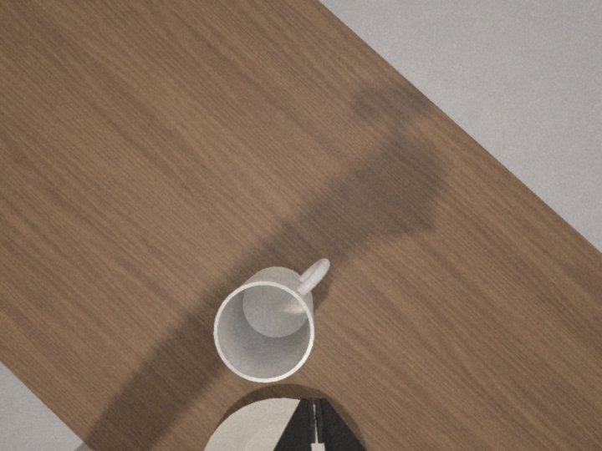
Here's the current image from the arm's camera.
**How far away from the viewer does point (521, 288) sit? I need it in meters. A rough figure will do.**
About 0.37 m

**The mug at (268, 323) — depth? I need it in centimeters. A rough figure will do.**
About 37 cm

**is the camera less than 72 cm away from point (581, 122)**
No

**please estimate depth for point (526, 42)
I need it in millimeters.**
About 1052 mm

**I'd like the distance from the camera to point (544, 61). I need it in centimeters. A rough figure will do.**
About 105 cm

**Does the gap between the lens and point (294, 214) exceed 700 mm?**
No

